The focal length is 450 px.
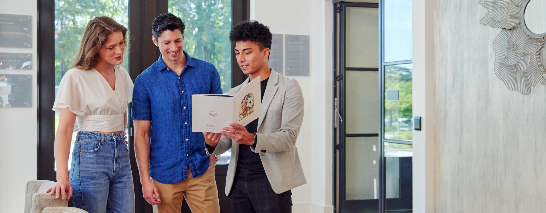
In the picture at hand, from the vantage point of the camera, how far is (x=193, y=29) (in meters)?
4.27

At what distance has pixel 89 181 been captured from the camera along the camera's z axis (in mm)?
1913

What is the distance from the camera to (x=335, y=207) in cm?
430

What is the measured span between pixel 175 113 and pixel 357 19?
262 cm

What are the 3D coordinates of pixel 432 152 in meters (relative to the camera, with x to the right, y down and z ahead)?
(1.05, 0.30, 2.95)

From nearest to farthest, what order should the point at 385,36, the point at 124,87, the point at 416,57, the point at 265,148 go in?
the point at 265,148 → the point at 124,87 → the point at 416,57 → the point at 385,36

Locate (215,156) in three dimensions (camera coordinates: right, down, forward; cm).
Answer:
(-29, 25, 229)

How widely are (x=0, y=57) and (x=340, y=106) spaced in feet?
9.60

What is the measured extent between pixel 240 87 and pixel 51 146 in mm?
2412

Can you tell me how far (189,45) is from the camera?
4.26 metres

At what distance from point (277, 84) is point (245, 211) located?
0.56 metres

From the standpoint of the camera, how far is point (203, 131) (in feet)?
6.06

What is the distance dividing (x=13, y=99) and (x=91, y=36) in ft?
6.87

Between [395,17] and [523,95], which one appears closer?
[523,95]

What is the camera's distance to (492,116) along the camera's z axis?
8.11ft

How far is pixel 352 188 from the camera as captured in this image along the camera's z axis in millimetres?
4383

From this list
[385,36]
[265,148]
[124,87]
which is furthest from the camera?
[385,36]

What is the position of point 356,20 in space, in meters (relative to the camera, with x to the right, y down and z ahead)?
(0.80, -0.82, 4.32)

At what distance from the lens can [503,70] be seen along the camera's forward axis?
240 cm

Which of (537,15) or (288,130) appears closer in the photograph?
(288,130)

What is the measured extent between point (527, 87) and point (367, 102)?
7.07ft

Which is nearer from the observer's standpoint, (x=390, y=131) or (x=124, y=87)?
(x=124, y=87)

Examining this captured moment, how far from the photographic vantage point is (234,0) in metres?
4.37
